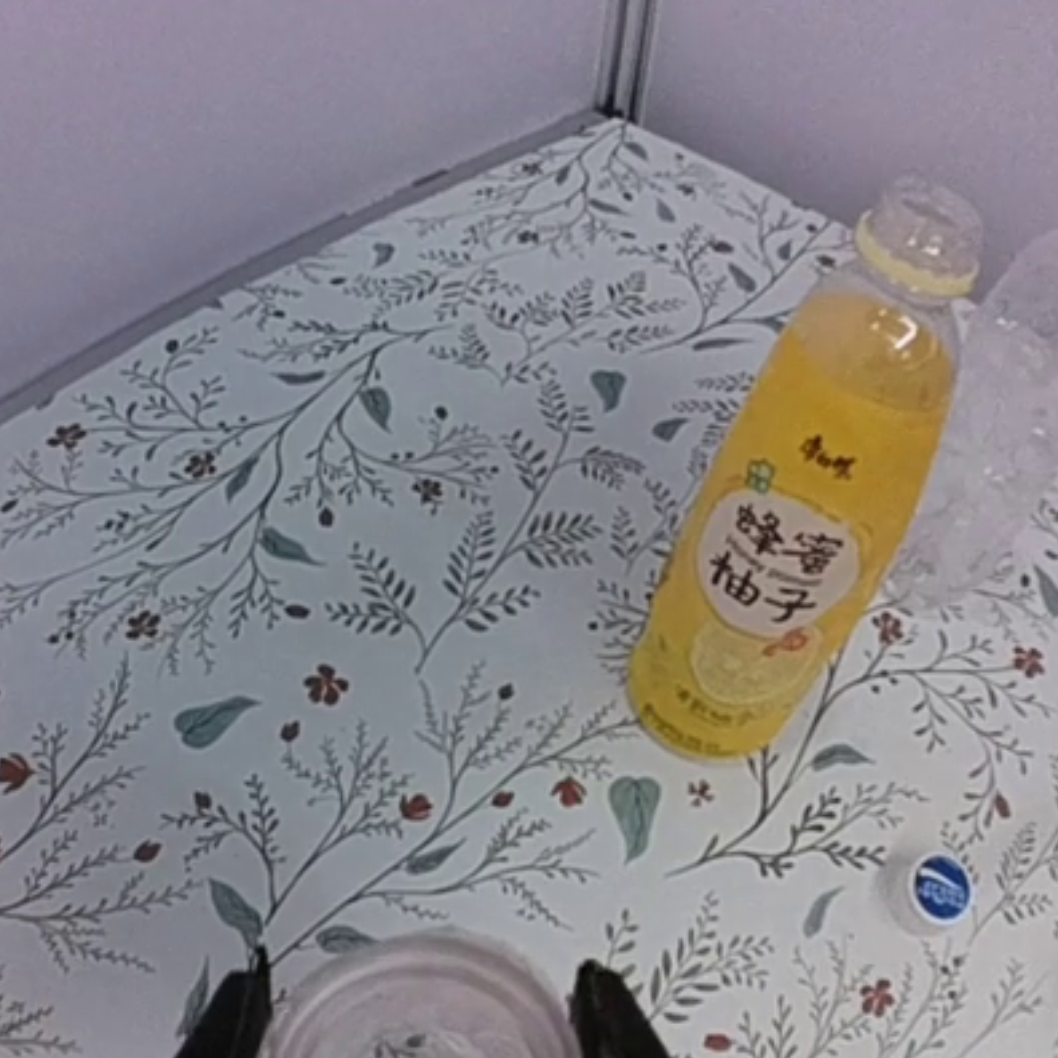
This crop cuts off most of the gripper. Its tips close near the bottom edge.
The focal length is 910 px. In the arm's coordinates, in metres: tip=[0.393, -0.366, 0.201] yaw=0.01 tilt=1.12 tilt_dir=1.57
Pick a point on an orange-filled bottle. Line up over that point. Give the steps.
Orange-filled bottle: at (796, 520)
Spot straight below the gripper: (420, 1013)
Error right in the image ~ 0.101 m
Error up in the image ~ 0.132 m
Image right, in the arm's axes = (cos(yaw), sin(yaw)) = (cos(0.01), sin(0.01)) = (1.000, 0.010)
Image up, in the arm's axes = (-sin(yaw), cos(yaw)) = (-0.010, 1.000)
Move = error right * image right + error up * image up = 0.101 * (1.000, 0.010) + 0.132 * (-0.010, 1.000) = (0.100, 0.133) m
New position = tip + move = (0.393, -0.366) + (0.100, 0.133) = (0.493, -0.233) m
Length of the move = sqrt(0.100**2 + 0.133**2) = 0.166 m
Lined up already (within 0.02 m)? 0.166 >= 0.02, so no
